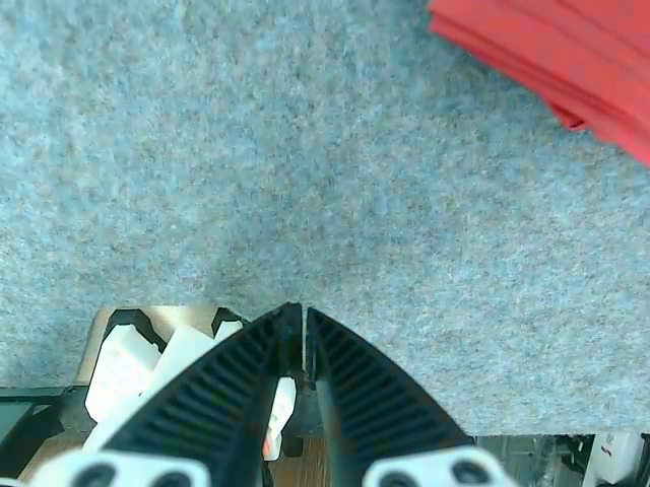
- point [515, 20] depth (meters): 0.14
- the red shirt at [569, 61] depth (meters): 0.14
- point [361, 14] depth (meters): 0.17
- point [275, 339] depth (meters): 0.12
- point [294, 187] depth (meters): 0.20
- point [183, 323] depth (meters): 0.24
